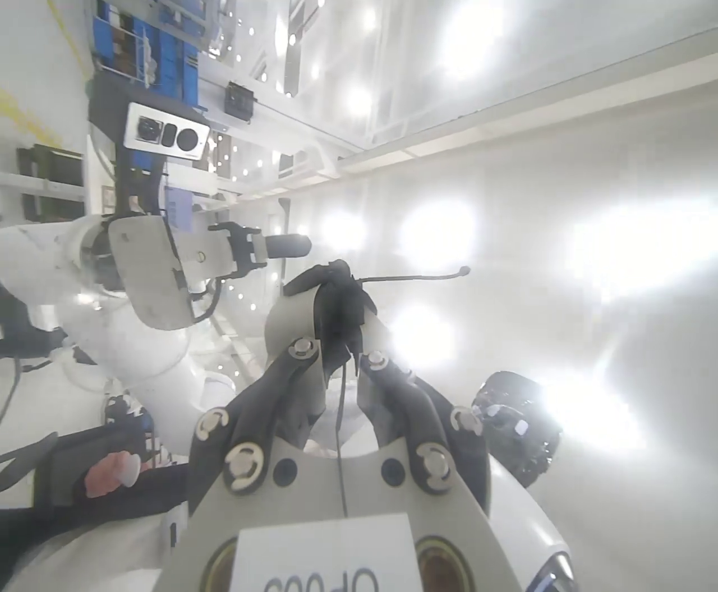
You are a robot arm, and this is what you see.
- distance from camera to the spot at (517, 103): 120 in
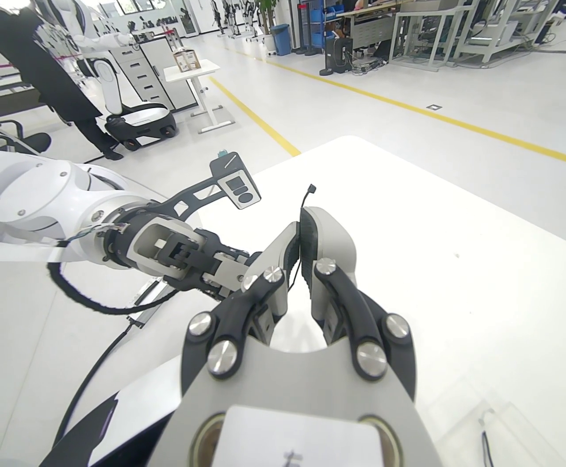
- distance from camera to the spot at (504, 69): 102 in
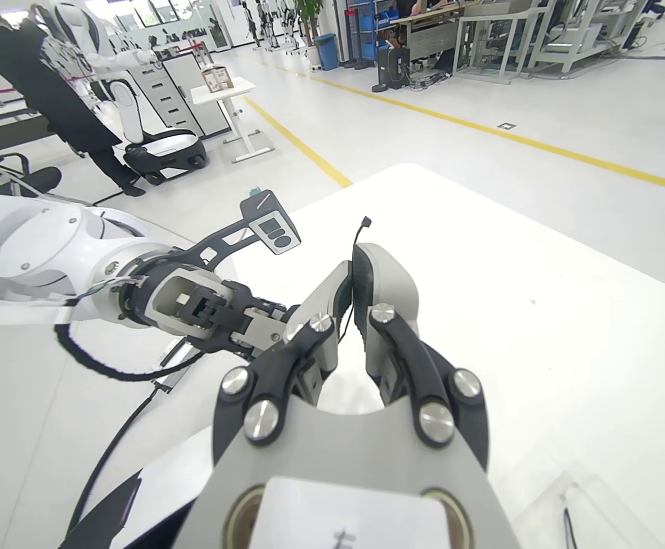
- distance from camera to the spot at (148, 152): 91 in
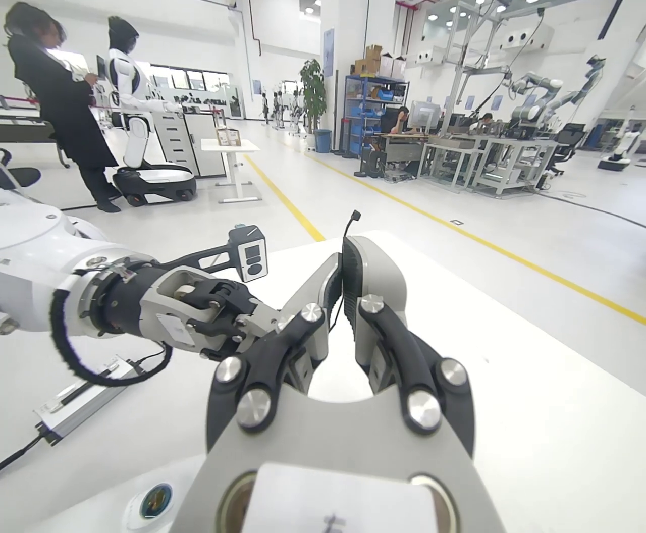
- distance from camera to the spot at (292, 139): 253 in
